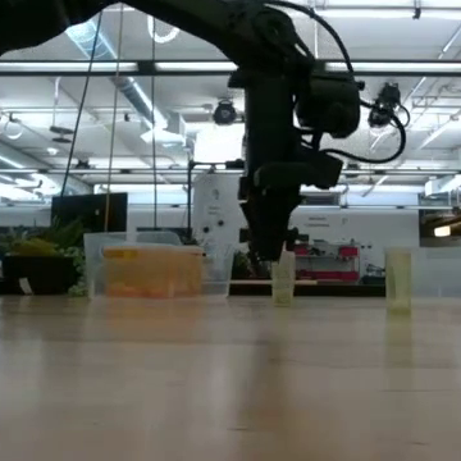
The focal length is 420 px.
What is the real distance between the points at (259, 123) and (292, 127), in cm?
4.1
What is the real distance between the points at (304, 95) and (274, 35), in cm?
7.1
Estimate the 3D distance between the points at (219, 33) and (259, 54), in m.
0.050
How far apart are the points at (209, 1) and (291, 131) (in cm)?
16.9
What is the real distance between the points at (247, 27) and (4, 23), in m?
0.242
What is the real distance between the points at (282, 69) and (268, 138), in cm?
12.8
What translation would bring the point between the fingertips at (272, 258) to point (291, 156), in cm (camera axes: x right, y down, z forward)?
2.2, -11.5, -1.2
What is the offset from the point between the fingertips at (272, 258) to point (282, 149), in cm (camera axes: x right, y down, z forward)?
1.1, -12.2, -2.2
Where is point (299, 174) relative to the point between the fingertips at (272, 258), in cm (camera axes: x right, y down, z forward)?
2.5, -8.5, -8.8
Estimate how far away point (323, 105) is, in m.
0.475
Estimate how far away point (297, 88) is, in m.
0.497
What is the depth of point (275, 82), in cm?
46.2
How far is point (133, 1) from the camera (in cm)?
46.4
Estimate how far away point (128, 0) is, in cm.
46.5
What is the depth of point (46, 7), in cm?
42.5
